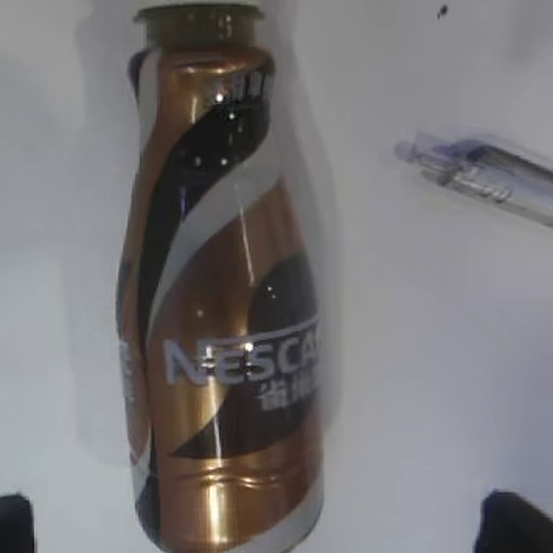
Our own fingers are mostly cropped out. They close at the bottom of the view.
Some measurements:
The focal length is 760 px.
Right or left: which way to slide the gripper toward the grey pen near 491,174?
Right, that's it.
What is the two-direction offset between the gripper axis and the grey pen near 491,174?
It's 70 mm to the right and 39 mm up.
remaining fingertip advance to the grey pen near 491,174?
Looks like 128 mm.
